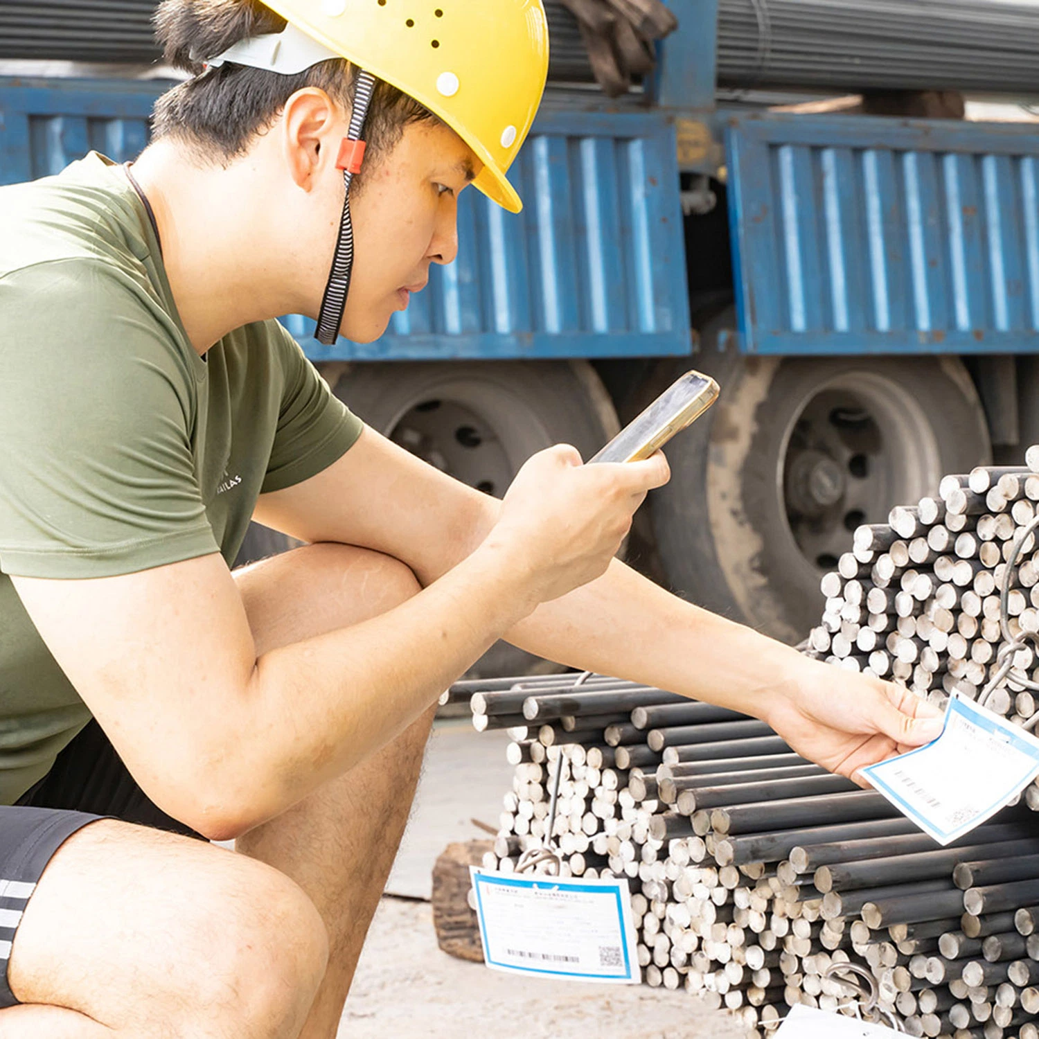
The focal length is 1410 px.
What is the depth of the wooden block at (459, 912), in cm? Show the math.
Edges: (468, 840), (457, 958)
Actual size ≈ 25.9 cm
Size in the image = √((468 − 457)² + (958 − 840)²) = 119 px
Distance = focal length × actual size / size in the image = 1410 × 25.9 / 119 = 306.9 cm
